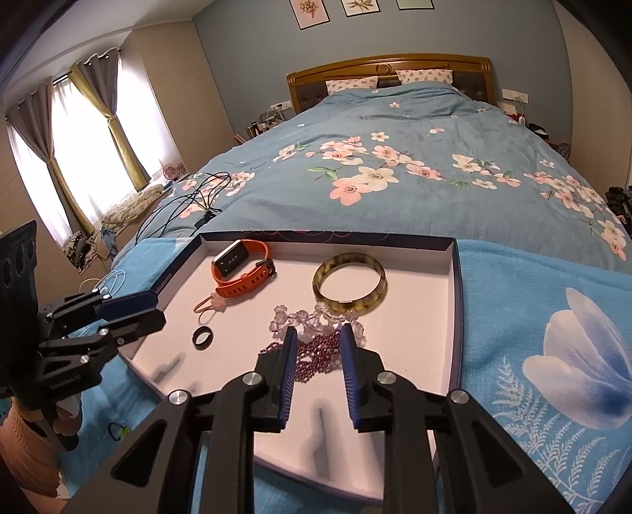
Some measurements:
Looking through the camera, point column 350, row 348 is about 10 centimetres away.
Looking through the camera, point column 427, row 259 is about 19 centimetres away.
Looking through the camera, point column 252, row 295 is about 22 centimetres away.
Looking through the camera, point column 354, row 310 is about 18 centimetres away.
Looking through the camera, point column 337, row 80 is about 152 centimetres away.
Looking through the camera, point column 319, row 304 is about 19 centimetres away.
